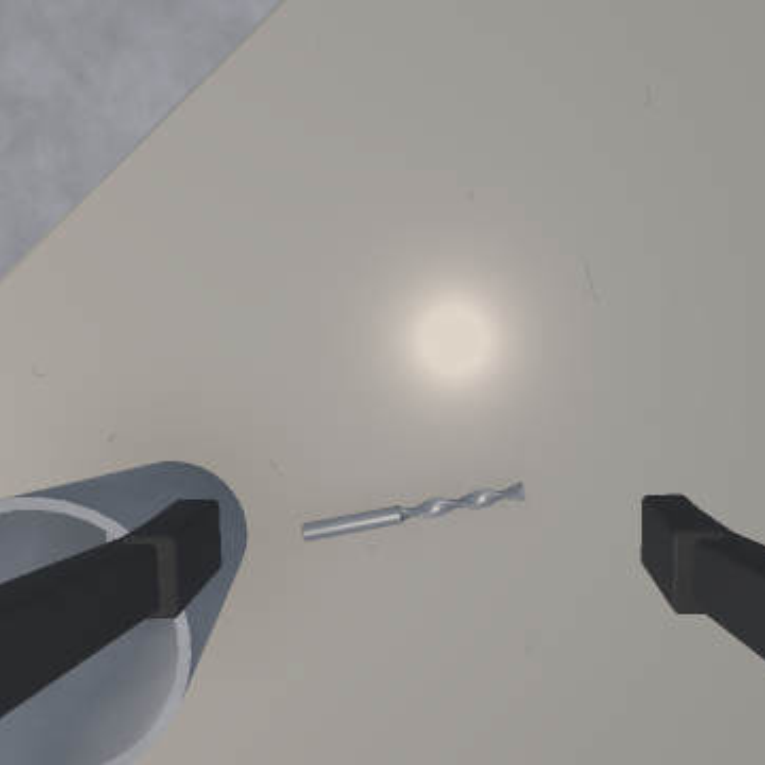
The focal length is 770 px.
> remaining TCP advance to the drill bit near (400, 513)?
10.6 centimeters
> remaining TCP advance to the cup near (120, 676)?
6.4 centimeters
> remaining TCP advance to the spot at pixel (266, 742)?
11.2 centimeters
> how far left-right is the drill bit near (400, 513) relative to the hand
1.4 centimeters to the left
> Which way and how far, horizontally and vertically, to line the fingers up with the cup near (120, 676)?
9.3 centimeters to the left, 6.3 centimeters down
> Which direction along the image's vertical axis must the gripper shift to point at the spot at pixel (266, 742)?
down
